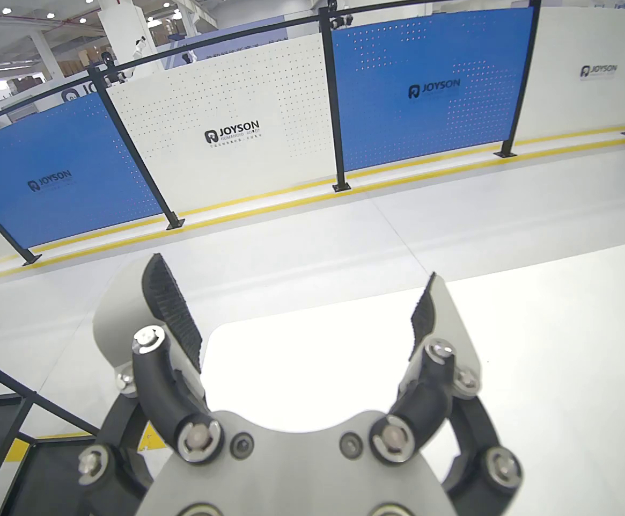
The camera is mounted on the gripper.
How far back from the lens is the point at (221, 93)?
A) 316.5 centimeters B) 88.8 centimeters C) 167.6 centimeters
C) 167.6 centimeters
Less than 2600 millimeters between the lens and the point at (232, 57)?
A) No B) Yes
B) Yes
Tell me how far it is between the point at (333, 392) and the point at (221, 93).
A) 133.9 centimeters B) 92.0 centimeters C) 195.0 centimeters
C) 195.0 centimeters
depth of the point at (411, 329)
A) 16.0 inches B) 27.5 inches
A) 16.0 inches
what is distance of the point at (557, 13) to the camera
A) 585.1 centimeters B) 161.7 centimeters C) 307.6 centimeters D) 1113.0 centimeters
B) 161.7 centimeters
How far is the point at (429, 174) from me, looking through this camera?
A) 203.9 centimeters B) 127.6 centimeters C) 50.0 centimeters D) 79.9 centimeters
A) 203.9 centimeters
